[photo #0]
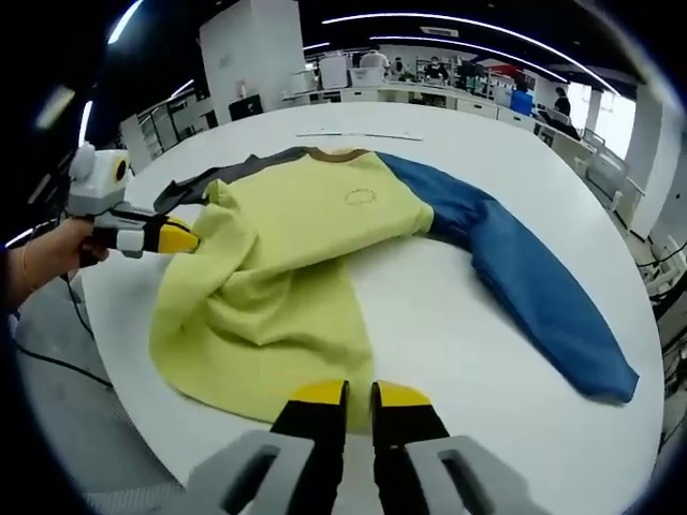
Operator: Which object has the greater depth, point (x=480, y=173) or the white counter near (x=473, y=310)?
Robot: point (x=480, y=173)
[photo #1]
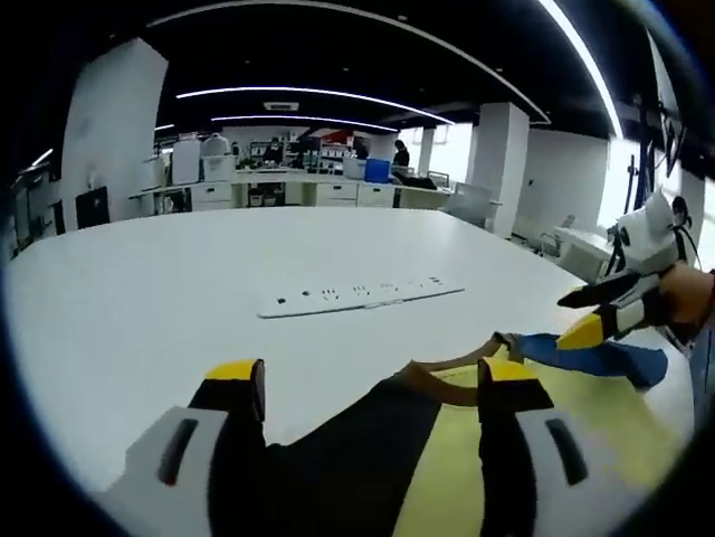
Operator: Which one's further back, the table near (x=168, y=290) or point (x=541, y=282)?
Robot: point (x=541, y=282)
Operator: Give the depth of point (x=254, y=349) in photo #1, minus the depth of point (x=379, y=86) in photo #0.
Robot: -1521 mm
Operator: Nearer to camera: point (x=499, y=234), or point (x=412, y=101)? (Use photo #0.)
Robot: point (x=499, y=234)
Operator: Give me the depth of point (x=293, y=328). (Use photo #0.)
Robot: 139 mm
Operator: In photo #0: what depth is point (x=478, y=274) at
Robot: 164 mm
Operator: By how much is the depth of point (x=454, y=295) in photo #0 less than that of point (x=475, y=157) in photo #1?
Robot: 3888 mm
